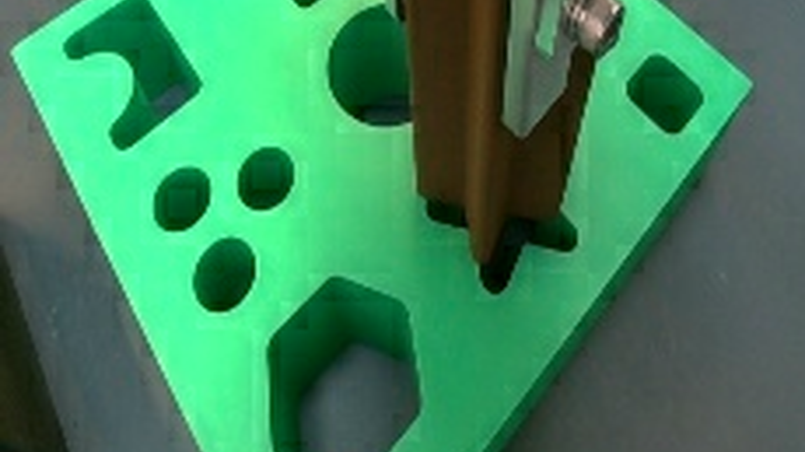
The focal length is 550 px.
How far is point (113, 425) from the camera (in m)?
0.219
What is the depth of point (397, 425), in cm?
22.0
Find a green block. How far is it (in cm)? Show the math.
Position in the image: (208, 110)
Opposite edges: (72, 9), (557, 366)
Span in pixels = √((557 - 72)² + (366 - 9)²) = 602 px
Real span ≈ 24.1 cm
Depth = focal length × real span / span in pixels = 550 × 24.1 / 602 = 22.0 cm
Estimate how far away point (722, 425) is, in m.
0.220
